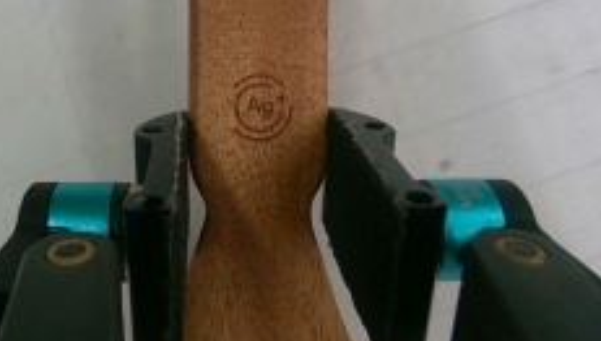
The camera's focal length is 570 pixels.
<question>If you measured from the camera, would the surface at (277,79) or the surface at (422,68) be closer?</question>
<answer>the surface at (277,79)</answer>
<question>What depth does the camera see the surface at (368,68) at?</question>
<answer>13.6cm</answer>
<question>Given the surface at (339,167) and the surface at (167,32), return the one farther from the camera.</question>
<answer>the surface at (167,32)</answer>
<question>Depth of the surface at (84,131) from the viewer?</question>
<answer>12.6cm</answer>
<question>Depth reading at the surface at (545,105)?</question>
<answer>14.1cm</answer>
